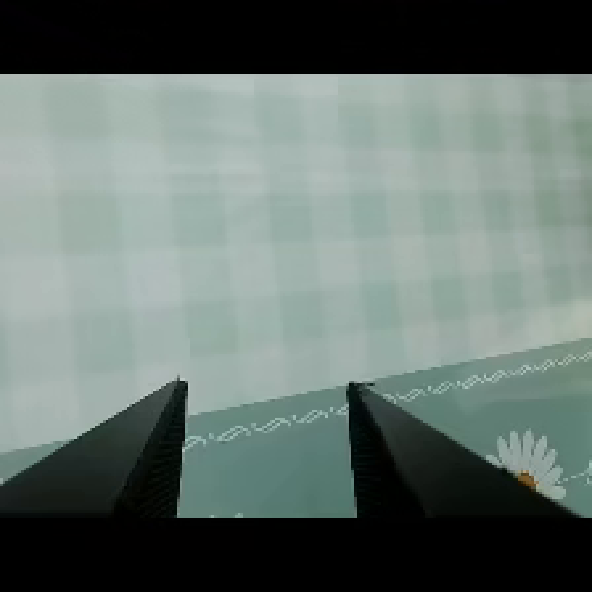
> How far from the camera would you say the surface at x=194, y=334 is? Report lengths in cm. Answer in a sentence.
I'd estimate 44.7 cm.
> whether the surface at x=27, y=416 is farther from the viewer than the surface at x=342, y=252
(Y/N)
N
> Depth to the surface at x=265, y=313, please. Report lengths in cm. Answer in a sentence.
Its depth is about 47.6 cm.
> The surface at x=220, y=220 or the surface at x=416, y=96, farther from camera? Answer in a sentence.
The surface at x=416, y=96 is deeper.
